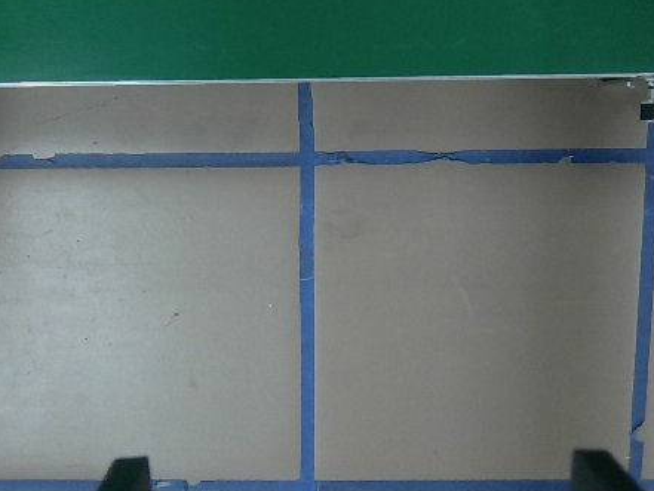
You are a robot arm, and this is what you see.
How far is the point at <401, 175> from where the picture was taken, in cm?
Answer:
The camera is 48.2 centimetres from the point at <401, 175>.
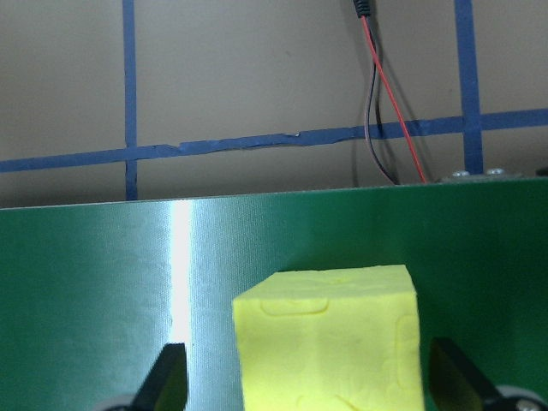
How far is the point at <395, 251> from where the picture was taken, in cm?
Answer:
The camera is 18.2 centimetres from the point at <395, 251>.
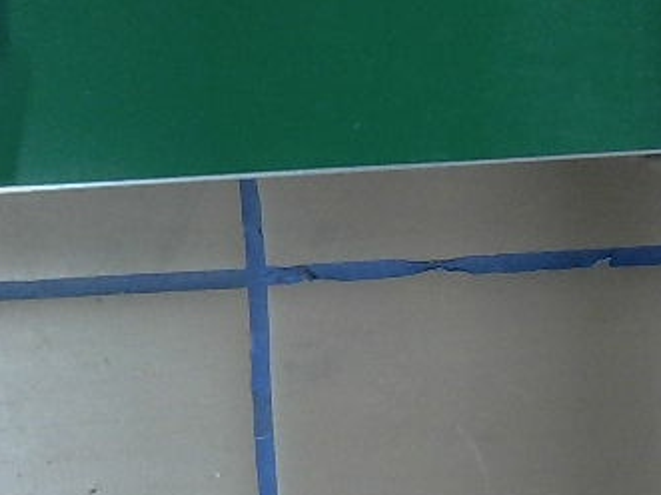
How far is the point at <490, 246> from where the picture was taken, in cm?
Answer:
The camera is 48.3 centimetres from the point at <490, 246>.
